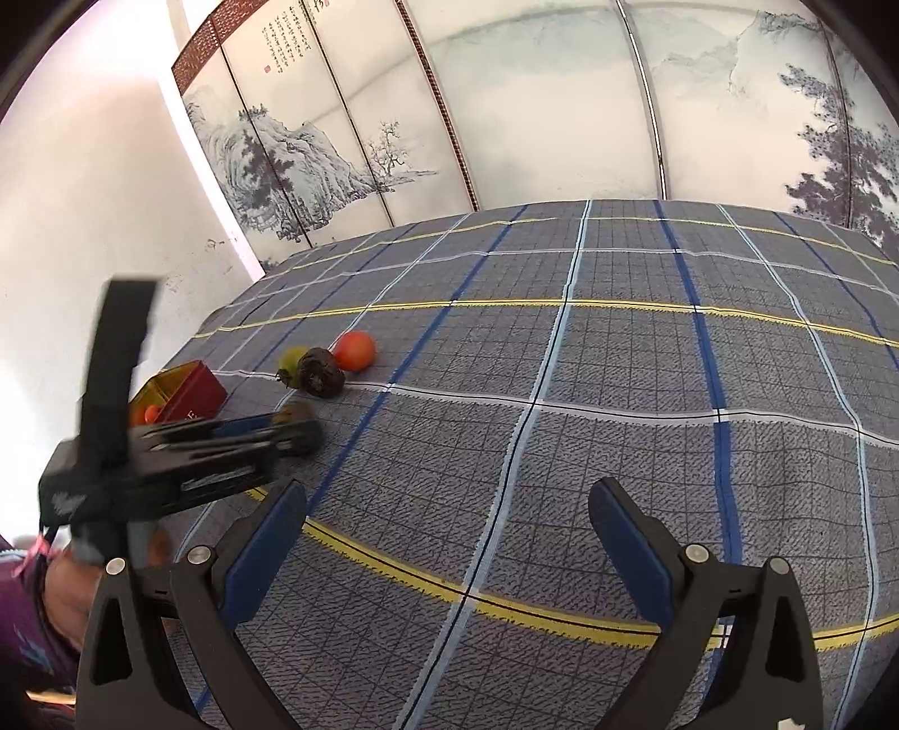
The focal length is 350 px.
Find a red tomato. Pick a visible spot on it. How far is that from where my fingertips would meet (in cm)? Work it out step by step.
Where the fingertips would meet: pixel (450, 477), depth ≈ 12.9 cm
Red tomato: pixel (354, 351), depth ≈ 25.7 cm
Ahead = object depth - fingertip depth = 25.7 - 12.9 = 12.8 cm
Right of the fingertips ≈ -7.2 cm
Down from the fingertips ≈ -6.0 cm
Total distance = sqrt(ahead^2 + right^2 + down^2) = sqrt(12.8^2 + (-7.2)^2 + (-6.0)^2) = 15.9 cm
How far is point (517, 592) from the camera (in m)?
0.117
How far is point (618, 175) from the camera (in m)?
0.625
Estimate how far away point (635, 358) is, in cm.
19.0
